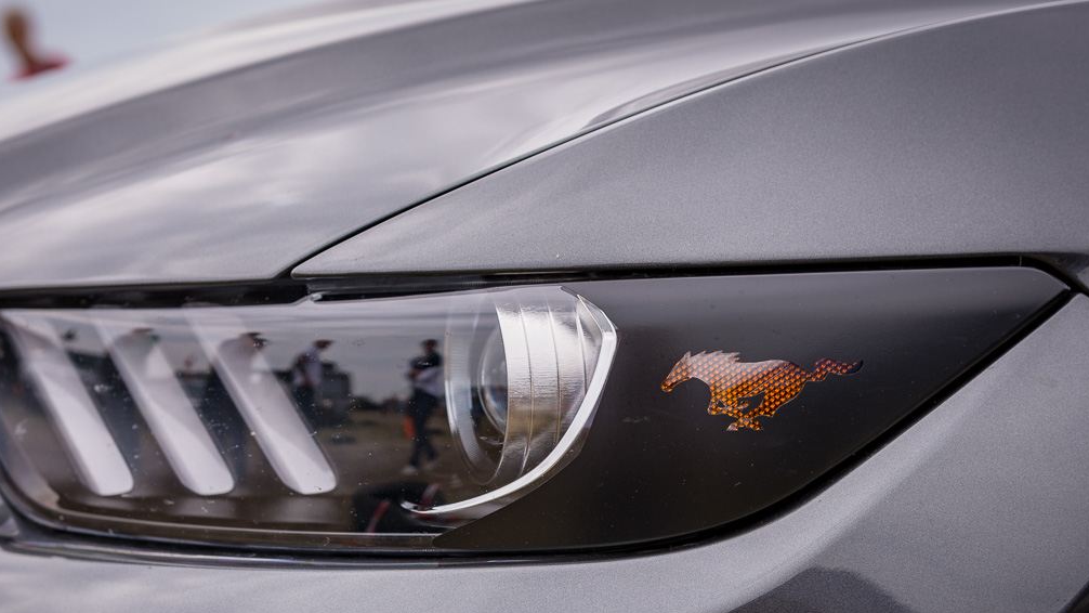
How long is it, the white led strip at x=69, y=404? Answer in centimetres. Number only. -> 11.1
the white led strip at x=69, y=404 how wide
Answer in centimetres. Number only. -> 2.3
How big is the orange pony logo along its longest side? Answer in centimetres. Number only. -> 9.0
